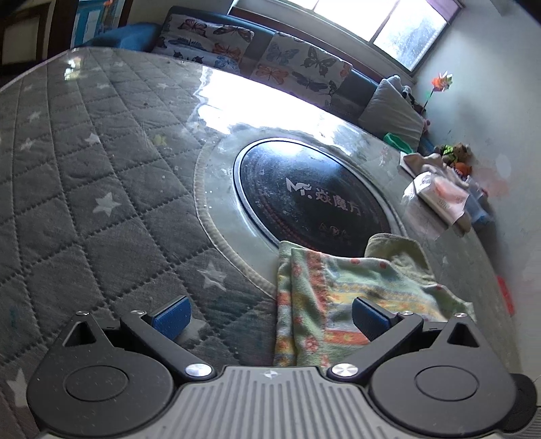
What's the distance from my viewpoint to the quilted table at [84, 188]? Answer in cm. Around 16.8 cm.
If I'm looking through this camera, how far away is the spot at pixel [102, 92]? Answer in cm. 25.3 cm.
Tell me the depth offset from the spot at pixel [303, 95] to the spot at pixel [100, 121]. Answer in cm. Roughly -128.8 cm.
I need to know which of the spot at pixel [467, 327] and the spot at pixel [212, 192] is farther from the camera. The farther one is the spot at pixel [212, 192].
